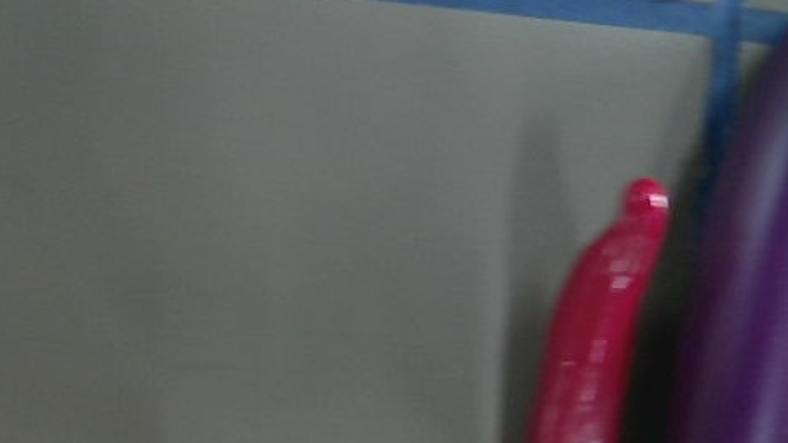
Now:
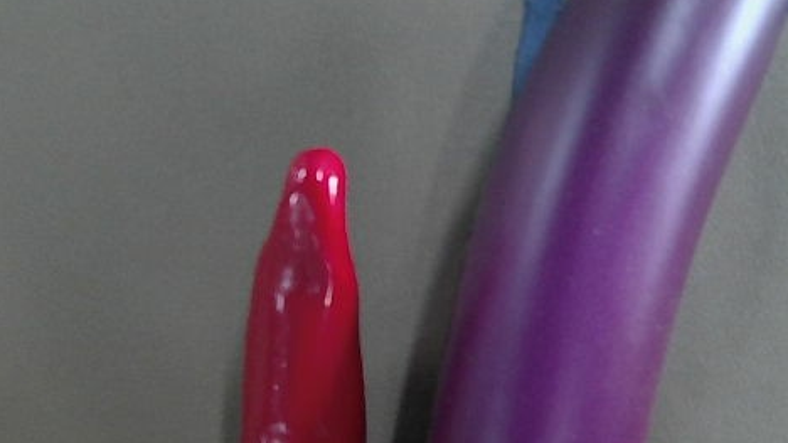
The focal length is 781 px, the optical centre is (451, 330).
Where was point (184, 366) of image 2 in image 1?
[472, 325]
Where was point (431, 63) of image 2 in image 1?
[645, 95]
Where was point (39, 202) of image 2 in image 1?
[356, 206]
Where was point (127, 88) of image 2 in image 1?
[419, 117]
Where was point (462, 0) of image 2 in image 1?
[666, 48]
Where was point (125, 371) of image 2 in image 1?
[429, 331]
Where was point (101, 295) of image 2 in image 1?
[408, 275]
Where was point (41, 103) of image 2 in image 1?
[352, 129]
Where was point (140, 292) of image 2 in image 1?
[437, 271]
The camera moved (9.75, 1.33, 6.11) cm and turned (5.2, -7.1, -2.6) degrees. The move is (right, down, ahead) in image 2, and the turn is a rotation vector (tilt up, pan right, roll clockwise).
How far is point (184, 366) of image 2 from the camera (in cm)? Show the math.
In image 1: (472, 325)
Lens distortion: small
With the camera's turn undone = (472, 325) rotated by (-5.2, 7.1, 2.6) degrees = (569, 400)
Shift in x = 569 - 184 = 385 px
Pixels from centre = 569 - 451 = 118 px
Depth = (focal length × move right - pixels from centre × move ahead) / shift = (781 × 9.75 - 118 × 6.11) / 385 = (7614.75 - 720.98) / 385 = 6893.77 / 385 = 17.9 cm
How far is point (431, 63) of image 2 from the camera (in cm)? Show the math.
In image 1: (645, 95)
Lens distortion: small
With the camera's turn undone = (645, 95) rotated by (-5.2, 7.1, 2.6) degrees = (755, 174)
Shift in x = 755 - 431 = 324 px
Pixels from centre = 755 - 451 = 304 px
Depth = (focal length × move right - pixels from centre × move ahead) / shift = (781 × 9.75 - 304 × 6.11) / 324 = (7614.75 - 1857.44) / 324 = 5757.31 / 324 = 17.8 cm
